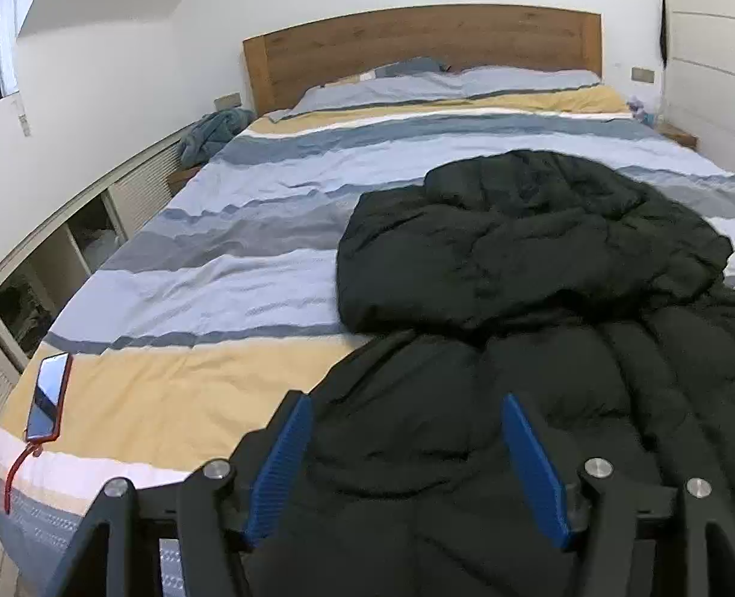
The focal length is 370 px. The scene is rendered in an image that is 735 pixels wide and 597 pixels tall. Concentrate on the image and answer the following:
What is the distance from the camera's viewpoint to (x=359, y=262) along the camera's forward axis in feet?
1.382

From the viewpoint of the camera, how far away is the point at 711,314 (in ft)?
0.854

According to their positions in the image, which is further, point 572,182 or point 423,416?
point 572,182

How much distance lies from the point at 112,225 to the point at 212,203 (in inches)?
40.66

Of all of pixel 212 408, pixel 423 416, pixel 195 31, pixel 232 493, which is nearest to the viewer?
pixel 232 493

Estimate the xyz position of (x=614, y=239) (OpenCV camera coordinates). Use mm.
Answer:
(235, -57, 295)

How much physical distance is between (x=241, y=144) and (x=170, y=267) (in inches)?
30.35

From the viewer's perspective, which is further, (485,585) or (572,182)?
(572,182)

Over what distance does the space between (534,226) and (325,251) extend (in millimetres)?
334

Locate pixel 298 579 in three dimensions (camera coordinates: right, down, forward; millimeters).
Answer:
(-47, 167, 171)

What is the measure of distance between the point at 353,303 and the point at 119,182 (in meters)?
1.623

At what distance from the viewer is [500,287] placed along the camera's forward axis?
0.309 meters

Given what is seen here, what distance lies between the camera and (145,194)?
1.574 meters

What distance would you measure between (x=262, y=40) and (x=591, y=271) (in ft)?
6.563

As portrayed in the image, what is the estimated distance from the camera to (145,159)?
5.061 ft

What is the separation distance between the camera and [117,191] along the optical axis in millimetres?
1385

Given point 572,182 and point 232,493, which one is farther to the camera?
point 572,182

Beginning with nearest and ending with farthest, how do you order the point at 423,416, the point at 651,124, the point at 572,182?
the point at 423,416 → the point at 572,182 → the point at 651,124

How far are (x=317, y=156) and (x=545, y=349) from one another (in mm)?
921

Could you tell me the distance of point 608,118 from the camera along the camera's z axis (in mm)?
1120

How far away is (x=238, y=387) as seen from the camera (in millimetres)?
387

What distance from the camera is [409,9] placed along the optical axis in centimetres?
140.7

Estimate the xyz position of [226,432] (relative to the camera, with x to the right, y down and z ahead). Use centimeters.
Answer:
(-14.7, 13.5, 34.2)
